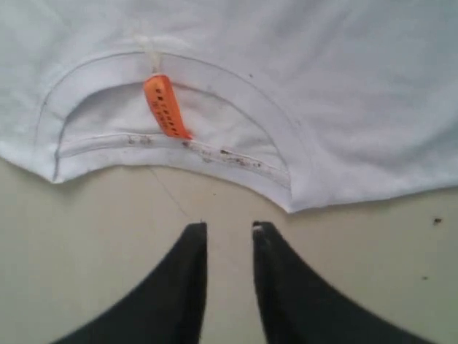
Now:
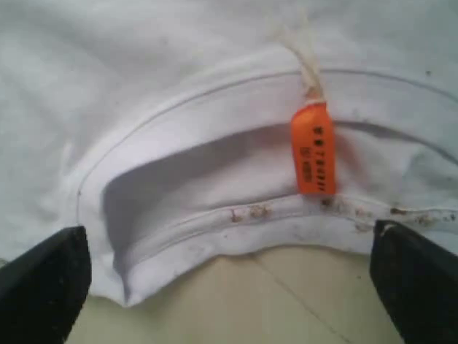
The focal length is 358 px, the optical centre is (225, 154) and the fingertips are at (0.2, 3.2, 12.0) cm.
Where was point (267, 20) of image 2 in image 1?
[186, 13]
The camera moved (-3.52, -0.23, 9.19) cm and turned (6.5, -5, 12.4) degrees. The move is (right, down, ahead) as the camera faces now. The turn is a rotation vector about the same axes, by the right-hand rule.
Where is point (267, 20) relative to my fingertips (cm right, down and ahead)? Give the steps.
In image 1: (186, 13)
Lens distortion: small
With the camera's turn undone = (186, 13) rotated by (-6.5, 5, -12.4) degrees = (194, 67)
Shift in x = 194 - 267 = -73 px
Pixels from centre = 194 - 225 = -31 px
Depth = (focal length × move right - pixels from centre × move ahead) / shift = (358 × (-3.52) - (-31) × 9.19) / (-73) = (-1260.16 - (-284.89)) / (-73) = -975.27 / (-73) = 13.4 cm
Right of the camera = (x - centre x) × depth / focal length = (267 - 225) × 13.4 / 358 = 1.6 cm
Down from the camera = (y - centre y) × depth / focal length = (20 - 154) × 13.4 / 358 = -5.0 cm
Offset = (right, down, depth) - fingertips = (1.6, -5.0, 13.4) - (0.2, 3.2, 12.0) = (1.4, -8.2, 1.4) cm
Between the fingers? no
